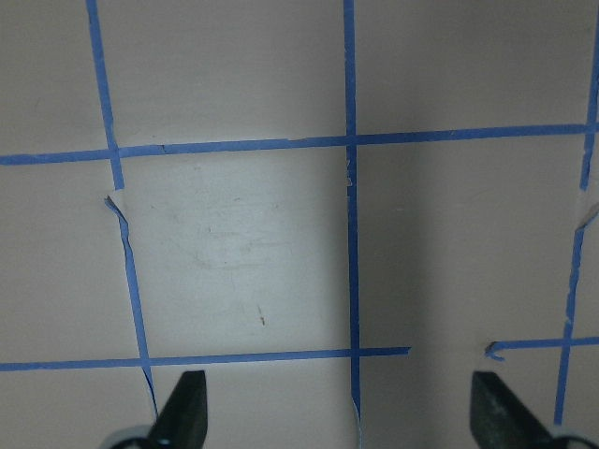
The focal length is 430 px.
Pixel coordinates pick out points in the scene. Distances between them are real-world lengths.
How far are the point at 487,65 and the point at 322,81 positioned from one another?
16.1 centimetres

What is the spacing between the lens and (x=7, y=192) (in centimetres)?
45.2

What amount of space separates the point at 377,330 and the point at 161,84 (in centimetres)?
34.7

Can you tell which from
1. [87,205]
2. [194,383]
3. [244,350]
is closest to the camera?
[194,383]

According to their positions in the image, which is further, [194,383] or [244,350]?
[244,350]

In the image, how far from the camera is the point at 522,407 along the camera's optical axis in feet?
0.393

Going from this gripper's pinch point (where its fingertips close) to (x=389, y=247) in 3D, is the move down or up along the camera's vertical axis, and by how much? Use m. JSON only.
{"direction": "up", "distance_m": 0.035}

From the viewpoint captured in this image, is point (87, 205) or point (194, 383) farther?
point (87, 205)

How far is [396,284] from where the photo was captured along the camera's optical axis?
47.8 cm

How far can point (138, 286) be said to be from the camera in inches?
18.81

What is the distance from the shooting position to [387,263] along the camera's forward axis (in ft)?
1.547

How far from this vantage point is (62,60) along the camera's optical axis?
42.1 centimetres

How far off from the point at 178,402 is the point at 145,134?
1.203 ft

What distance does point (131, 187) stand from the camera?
45.1 cm

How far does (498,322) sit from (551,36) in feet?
0.987

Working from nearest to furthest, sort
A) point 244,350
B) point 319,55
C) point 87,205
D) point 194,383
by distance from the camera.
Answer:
1. point 194,383
2. point 319,55
3. point 87,205
4. point 244,350

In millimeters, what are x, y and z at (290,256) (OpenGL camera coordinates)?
(-12, -33, -470)

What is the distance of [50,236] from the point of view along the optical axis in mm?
464

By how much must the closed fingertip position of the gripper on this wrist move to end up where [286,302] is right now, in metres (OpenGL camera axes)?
(-0.029, -0.028, -0.322)

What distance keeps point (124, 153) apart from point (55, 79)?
0.095m

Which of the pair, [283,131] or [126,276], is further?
[126,276]

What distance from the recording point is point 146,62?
42.1 cm

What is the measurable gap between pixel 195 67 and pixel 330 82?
0.133 metres

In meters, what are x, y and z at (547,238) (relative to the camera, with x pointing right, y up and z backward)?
(0.264, -0.014, -0.465)

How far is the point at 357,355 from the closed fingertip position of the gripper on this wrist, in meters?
0.355

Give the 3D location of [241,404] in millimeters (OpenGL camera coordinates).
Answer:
(-72, -212, -514)

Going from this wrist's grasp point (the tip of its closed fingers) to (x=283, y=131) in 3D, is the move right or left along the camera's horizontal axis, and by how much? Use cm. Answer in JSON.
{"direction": "left", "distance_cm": 3.2}
